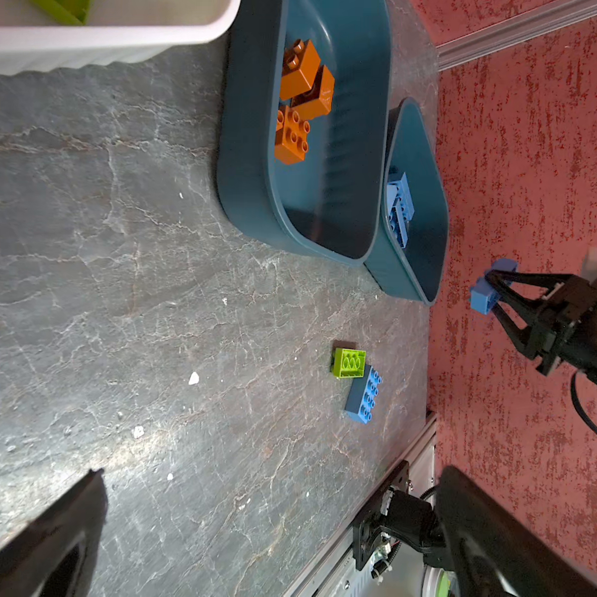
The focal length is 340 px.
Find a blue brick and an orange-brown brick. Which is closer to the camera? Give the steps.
Blue brick: at (363, 392), depth ~ 42.7 cm
Orange-brown brick: at (300, 60), depth ~ 26.8 cm
Comparison: 26.8 < 42.7
Closer to the camera: orange-brown brick
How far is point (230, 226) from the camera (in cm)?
26.7
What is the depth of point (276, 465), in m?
0.33
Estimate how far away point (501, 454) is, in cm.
70.3
